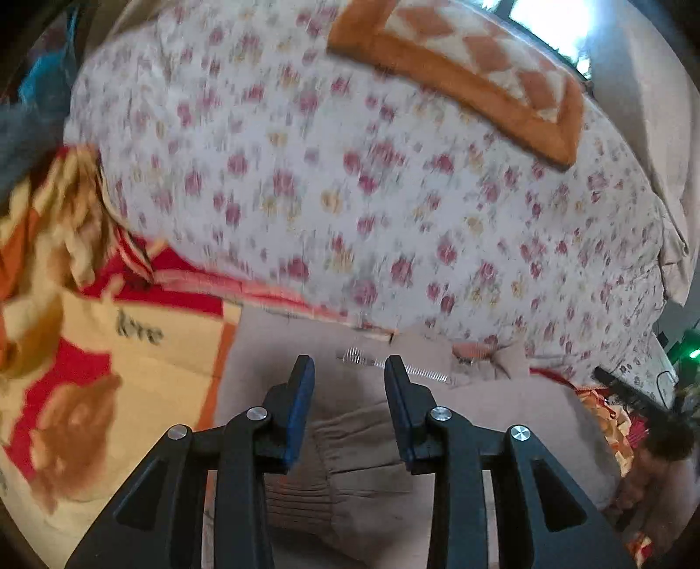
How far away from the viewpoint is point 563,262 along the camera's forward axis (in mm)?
332

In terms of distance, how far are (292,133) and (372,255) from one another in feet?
0.564

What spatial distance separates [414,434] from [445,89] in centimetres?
36.1

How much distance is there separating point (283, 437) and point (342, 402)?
0.394 ft

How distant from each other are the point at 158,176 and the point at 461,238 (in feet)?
1.255

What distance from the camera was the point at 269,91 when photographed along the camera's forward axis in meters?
0.256

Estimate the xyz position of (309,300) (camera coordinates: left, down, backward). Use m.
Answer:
(0.044, 0.009, -0.291)

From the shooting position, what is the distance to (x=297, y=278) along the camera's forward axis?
283 millimetres

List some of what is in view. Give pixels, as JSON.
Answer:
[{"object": "beige zip-up fabric jacket", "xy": [502, 420]}, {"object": "ribbed cuff", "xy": [315, 464]}]

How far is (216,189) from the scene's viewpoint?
0.261 meters

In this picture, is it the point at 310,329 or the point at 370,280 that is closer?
the point at 310,329

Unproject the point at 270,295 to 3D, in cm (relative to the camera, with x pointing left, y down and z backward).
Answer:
(8.4, 0.2, -27.6)

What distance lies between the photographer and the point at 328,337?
0.234 meters

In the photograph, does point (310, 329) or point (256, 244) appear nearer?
point (310, 329)

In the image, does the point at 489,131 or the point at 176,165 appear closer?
the point at 176,165

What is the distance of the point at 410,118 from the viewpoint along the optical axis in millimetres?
269

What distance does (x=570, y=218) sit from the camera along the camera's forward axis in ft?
1.055

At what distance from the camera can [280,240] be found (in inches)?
10.85
